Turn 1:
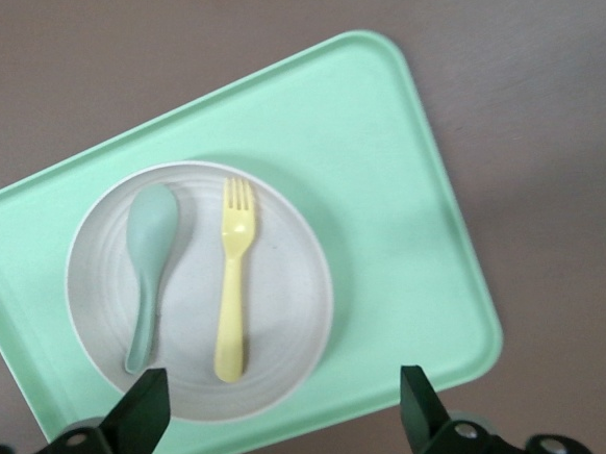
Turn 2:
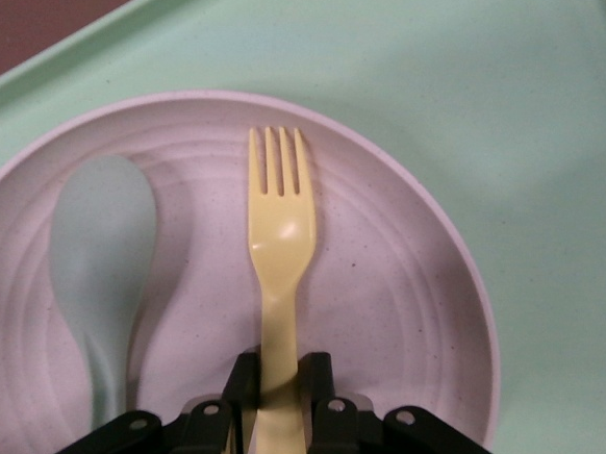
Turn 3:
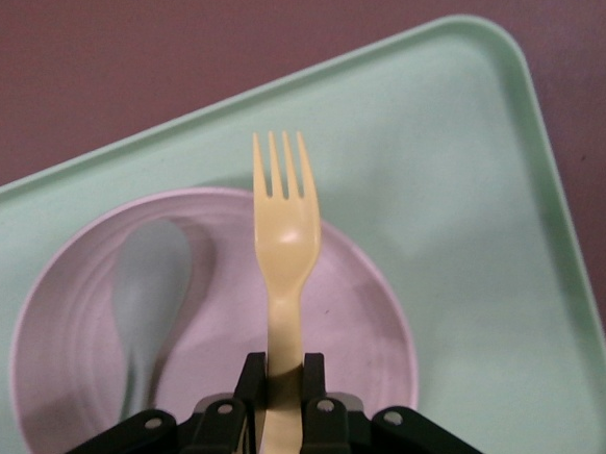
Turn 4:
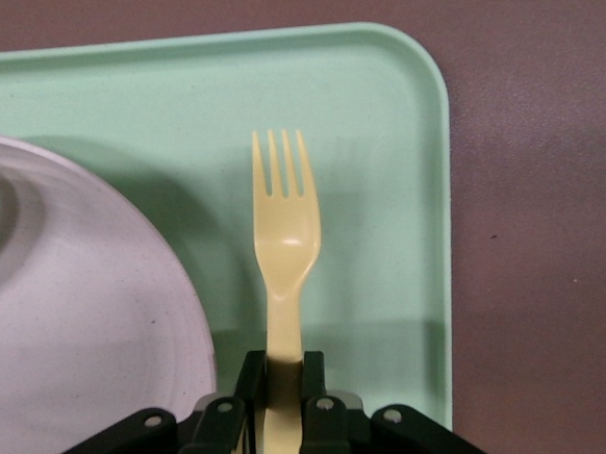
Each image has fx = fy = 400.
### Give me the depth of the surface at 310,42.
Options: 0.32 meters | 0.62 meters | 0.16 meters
0.16 meters

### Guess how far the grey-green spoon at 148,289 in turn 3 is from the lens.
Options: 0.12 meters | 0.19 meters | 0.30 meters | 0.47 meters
0.19 meters

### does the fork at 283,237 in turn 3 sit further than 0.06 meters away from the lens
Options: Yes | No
Yes

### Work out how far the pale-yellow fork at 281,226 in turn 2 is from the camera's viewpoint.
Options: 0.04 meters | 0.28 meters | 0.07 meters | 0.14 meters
0.14 meters

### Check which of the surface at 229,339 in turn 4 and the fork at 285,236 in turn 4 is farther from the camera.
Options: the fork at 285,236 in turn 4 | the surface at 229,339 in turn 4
the surface at 229,339 in turn 4

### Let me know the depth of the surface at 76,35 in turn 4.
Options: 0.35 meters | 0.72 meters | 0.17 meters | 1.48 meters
0.17 meters

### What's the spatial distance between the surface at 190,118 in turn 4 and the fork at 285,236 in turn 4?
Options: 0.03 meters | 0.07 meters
0.07 meters

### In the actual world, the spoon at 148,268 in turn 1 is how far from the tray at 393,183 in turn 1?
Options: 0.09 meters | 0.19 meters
0.19 meters

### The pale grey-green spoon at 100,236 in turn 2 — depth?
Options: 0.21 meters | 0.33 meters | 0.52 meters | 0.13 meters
0.13 meters

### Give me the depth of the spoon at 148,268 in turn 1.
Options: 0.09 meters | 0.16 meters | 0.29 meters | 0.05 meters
0.29 meters

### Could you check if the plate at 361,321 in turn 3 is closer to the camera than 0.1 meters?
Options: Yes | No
No

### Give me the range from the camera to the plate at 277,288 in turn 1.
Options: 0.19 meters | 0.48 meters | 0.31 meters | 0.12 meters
0.31 meters

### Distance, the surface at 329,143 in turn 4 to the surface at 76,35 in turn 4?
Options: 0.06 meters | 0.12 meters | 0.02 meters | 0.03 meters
0.12 meters

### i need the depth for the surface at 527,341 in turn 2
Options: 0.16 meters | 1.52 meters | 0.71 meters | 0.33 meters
0.16 meters

